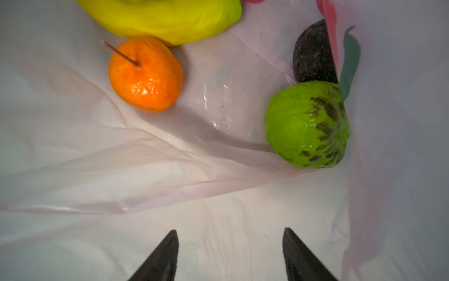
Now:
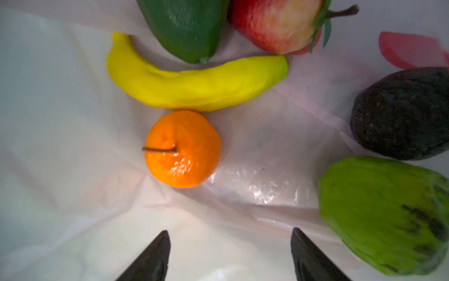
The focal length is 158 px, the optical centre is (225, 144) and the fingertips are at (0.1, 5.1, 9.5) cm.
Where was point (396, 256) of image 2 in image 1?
[306, 139]
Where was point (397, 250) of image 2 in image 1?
[306, 132]
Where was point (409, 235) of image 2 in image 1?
[312, 116]
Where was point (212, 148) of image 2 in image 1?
[173, 71]
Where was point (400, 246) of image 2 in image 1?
[307, 128]
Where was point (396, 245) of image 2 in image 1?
[305, 128]
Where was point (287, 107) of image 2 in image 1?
[243, 50]
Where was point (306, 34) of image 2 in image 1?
out of view
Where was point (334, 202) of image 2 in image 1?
[272, 115]
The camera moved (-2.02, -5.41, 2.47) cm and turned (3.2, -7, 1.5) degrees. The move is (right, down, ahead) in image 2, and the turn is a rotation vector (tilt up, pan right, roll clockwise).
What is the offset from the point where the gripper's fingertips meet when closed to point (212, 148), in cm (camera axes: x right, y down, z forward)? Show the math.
In image 1: (173, 71)
Lens distortion: small
Without the rotation = (173, 71) rotated by (-3.2, 7, -1.5) degrees = (193, 85)
Parallax in y = 85 - 148 = -63 px
Pixels from centre = 85 - 144 = -59 px
Depth = (focal length · move down - pixels from centre · move ahead) / parallax = (158 · (-5.41) - (-59) · 2.47) / (-63) = (-854.78 - (-145.73)) / (-63) = -709.05 / (-63) = 11.3 cm
Right of the camera = (x - centre x) · depth / focal length = (212 - 225) · 11.3 / 158 = -0.9 cm
Down from the camera = (y - centre y) · depth / focal length = (148 - 144) · 11.3 / 158 = 0.3 cm
From the fingertips = (right, down, depth) - fingertips = (-0.9, 0.3, 11.3) - (0.1, 5.1, 9.5) = (-1.0, -4.8, 1.8) cm
Between the fingers? no
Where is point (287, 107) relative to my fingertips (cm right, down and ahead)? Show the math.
In image 1: (243, 50)
Lens distortion: small, but non-square pixels can throw off triangulation
Depth by eye ≈ 15.0 cm
Right of the camera ≈ 5.9 cm
Down from the camera ≈ -3.3 cm
From the fingertips = (right, down, depth) - fingertips = (5.9, -3.3, 15.0) - (0.1, 5.1, 9.5) = (5.8, -8.4, 5.5) cm
Between the fingers? no
